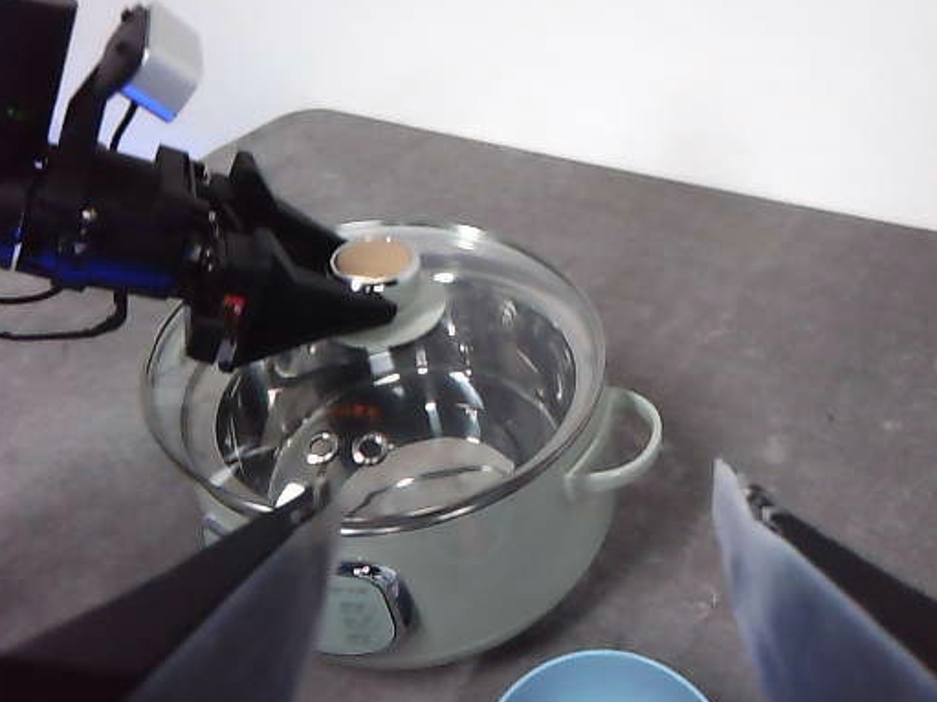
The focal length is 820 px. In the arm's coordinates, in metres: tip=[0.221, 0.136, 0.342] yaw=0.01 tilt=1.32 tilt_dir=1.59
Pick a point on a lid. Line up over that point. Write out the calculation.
Lid: at (462, 345)
Spot straight below the gripper: below the image
Offset right in the image: about -0.051 m
Offset up in the image: about 0.354 m
Image right, in the arm's axes = (cos(yaw), sin(yaw)) = (cos(0.01), sin(0.01)) = (1.000, 0.010)
Image up, in the arm's axes = (-sin(yaw), cos(yaw)) = (-0.010, 1.000)
Move = offset right * image right + offset up * image up = -0.051 * (1.000, 0.010) + 0.354 * (-0.010, 1.000) = (-0.055, 0.353) m
Goal = tip + move = (0.221, 0.136) + (-0.055, 0.353) = (0.166, 0.489) m
Length of the move = sqrt((-0.055)^2 + 0.353^2) = 0.357 m
Lined up already (within 0.02 m)? 0.357 >= 0.02, so no
